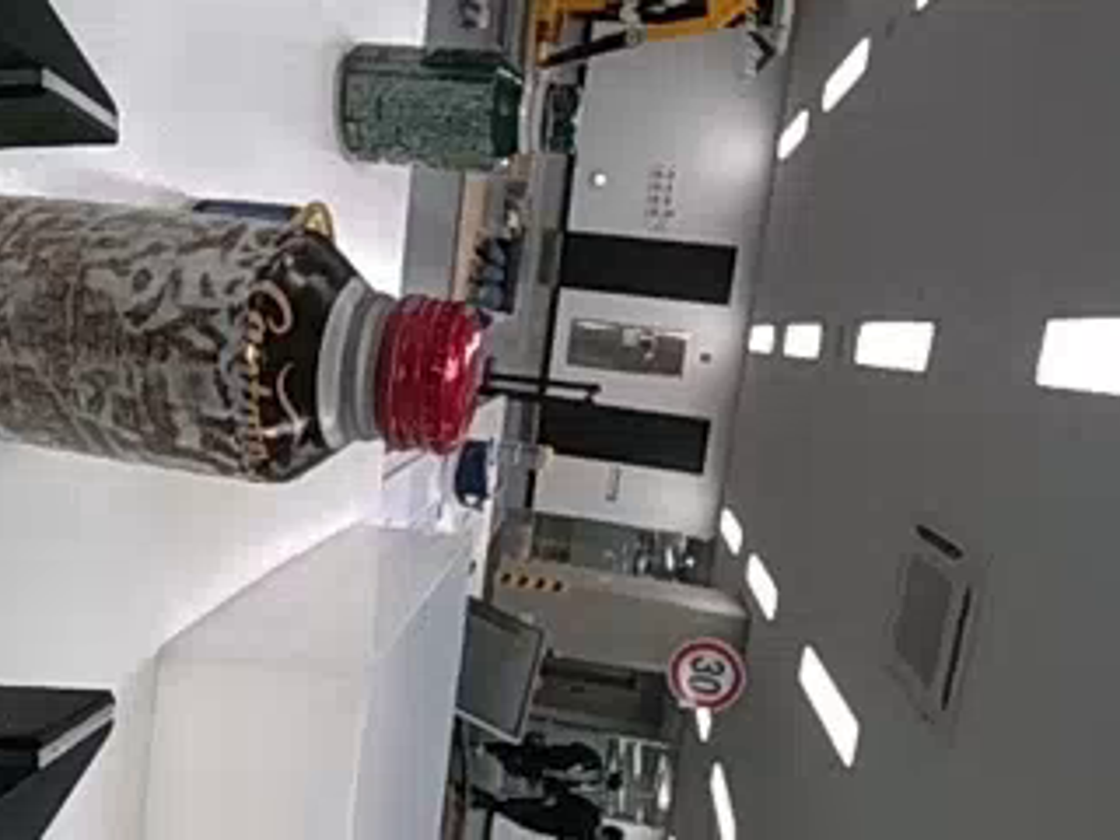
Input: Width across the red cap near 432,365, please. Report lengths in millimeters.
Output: approx. 22 millimeters
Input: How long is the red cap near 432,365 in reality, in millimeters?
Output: approx. 33 millimeters
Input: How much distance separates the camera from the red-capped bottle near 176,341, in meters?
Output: approx. 0.158 meters
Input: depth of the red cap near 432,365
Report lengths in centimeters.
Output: approx. 16.2 centimeters
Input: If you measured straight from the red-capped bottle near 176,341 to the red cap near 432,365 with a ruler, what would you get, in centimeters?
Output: approx. 5.4 centimeters
